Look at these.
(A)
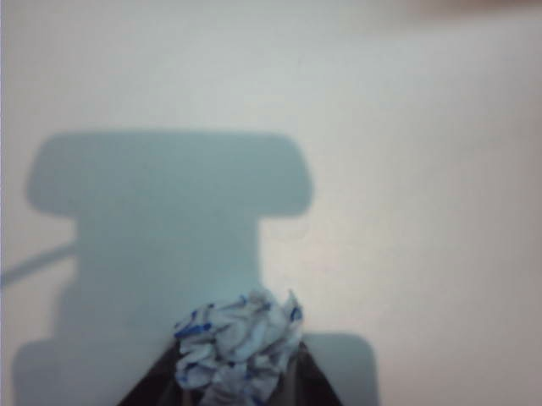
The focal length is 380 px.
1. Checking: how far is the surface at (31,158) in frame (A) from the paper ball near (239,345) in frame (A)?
That's roughly 84 millimeters.
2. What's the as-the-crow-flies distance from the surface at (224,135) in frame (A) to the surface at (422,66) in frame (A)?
Looks like 65 millimeters.
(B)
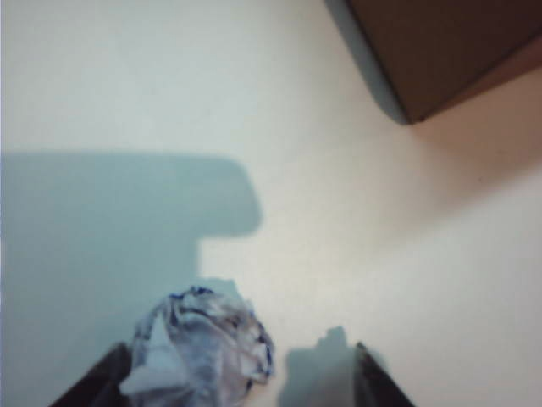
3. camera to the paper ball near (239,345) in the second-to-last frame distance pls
The paper ball near (239,345) in the second-to-last frame sits about 94 millimeters away.
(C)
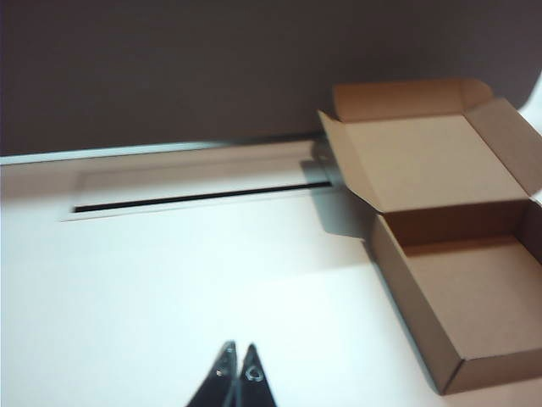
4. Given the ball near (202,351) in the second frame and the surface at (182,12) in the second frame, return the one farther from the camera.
The surface at (182,12) in the second frame is the farther one.
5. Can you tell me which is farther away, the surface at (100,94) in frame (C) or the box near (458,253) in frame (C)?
Farther: the surface at (100,94) in frame (C)
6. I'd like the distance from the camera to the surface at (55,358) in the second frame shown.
About 106 millimeters from the camera.
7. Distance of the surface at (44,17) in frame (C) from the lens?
Close to 485 millimeters.
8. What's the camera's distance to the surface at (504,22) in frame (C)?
Around 596 millimeters.
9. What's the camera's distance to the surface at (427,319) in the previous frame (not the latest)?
Around 120 millimeters.
